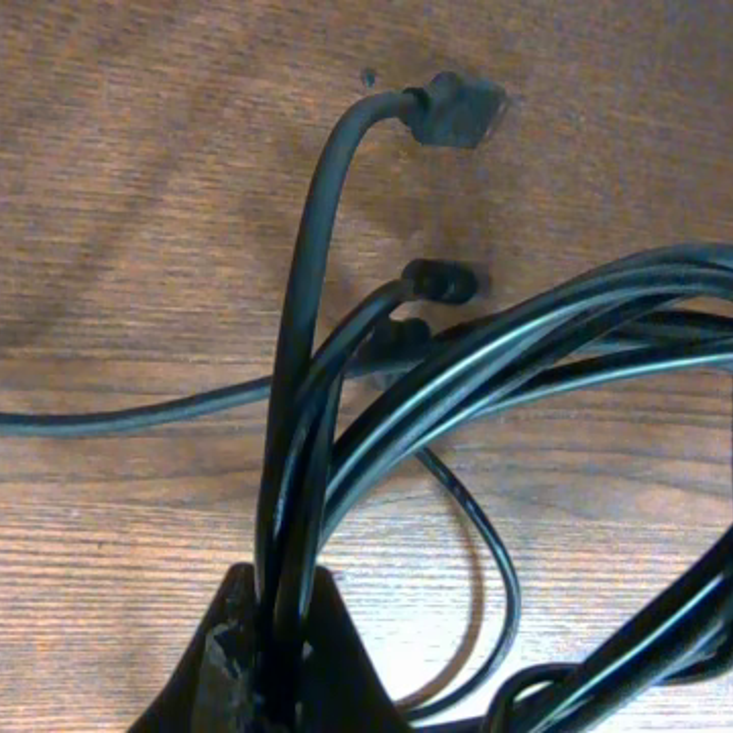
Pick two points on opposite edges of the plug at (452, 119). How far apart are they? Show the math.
True span ≈ 1.7 cm
Opposite edges: (449, 145), (459, 77)
Apparent span = √((459 − 449)² + (145 − 77)²) = 69 px
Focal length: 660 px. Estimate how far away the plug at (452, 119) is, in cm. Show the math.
Distance = focal length × true span / apparent span = 660 × 1.7 / 69 = 16.3 cm
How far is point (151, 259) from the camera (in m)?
0.148
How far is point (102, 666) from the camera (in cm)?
15.5
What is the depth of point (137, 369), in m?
0.150
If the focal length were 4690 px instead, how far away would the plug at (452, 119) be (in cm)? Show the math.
Distance = focal length × true span / apparent span = 4690 × 1.7 / 69 = 115.6 cm
